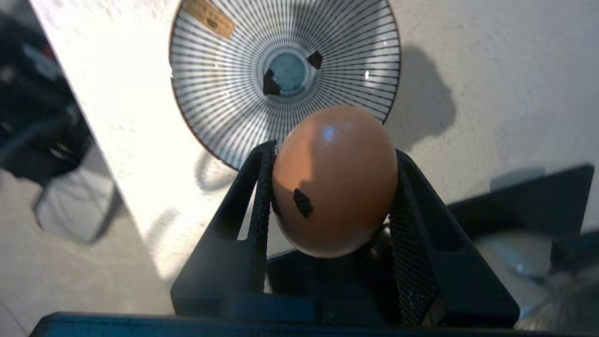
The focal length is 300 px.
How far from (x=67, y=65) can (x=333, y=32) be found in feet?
0.664

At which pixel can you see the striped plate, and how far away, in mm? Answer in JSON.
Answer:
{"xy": [234, 108], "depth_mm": 254}

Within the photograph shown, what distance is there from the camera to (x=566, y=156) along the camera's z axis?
14.17 inches

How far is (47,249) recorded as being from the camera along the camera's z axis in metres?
1.072

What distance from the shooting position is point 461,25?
27.2 cm

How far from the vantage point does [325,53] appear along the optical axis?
249 millimetres

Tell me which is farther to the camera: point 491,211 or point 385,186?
point 491,211

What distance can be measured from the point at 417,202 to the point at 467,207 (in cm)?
30.4

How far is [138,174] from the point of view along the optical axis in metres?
0.260

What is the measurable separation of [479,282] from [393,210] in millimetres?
36

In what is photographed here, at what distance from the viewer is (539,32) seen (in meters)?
0.291

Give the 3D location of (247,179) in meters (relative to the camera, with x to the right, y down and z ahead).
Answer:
(-0.017, 0.003, 0.097)

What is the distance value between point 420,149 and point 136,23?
10.84 inches

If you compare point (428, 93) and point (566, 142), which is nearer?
point (428, 93)

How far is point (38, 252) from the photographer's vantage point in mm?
1071

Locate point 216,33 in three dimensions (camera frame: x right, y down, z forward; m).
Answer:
(-0.065, -0.105, 0.231)

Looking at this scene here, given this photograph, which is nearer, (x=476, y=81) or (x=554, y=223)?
(x=476, y=81)

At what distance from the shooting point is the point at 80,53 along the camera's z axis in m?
0.218
